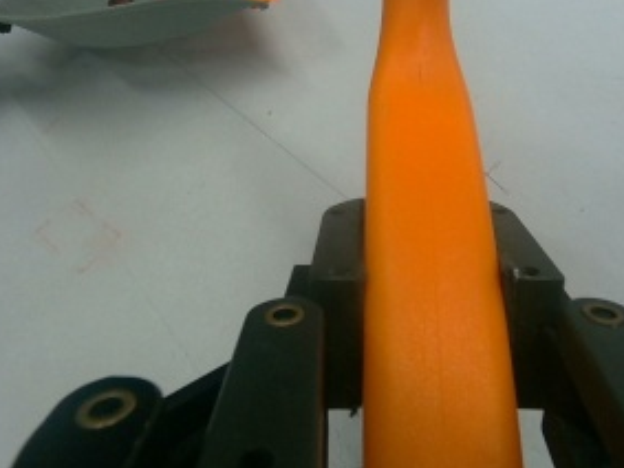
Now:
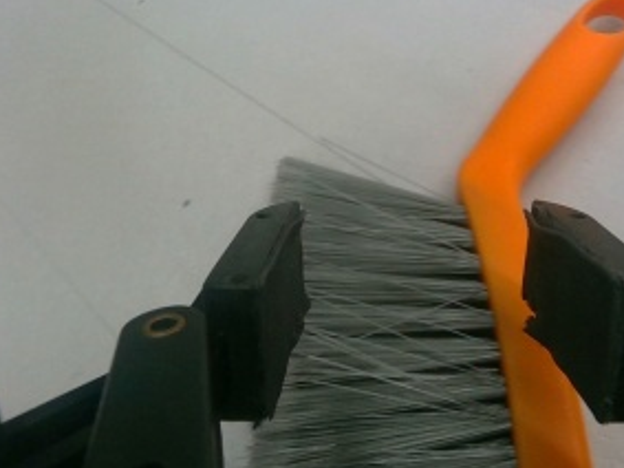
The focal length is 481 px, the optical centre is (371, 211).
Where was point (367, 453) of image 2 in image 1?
out of view
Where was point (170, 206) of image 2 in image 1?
hidden
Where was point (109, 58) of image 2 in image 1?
[241, 166]
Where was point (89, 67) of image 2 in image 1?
[223, 173]
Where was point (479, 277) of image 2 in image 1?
hidden
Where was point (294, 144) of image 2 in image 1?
hidden
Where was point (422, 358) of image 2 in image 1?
out of view
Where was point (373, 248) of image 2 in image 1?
hidden
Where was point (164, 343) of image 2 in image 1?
on the gripper
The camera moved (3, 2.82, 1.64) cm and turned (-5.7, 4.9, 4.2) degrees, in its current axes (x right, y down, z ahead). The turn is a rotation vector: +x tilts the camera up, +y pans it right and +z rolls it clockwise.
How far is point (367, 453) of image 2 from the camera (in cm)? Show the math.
In image 1: out of view, so can't triangulate
Estimated depth ≈ 10.7 cm
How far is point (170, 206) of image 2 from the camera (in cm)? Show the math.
In image 1: hidden, so can't triangulate
Estimated depth ≈ 17.0 cm
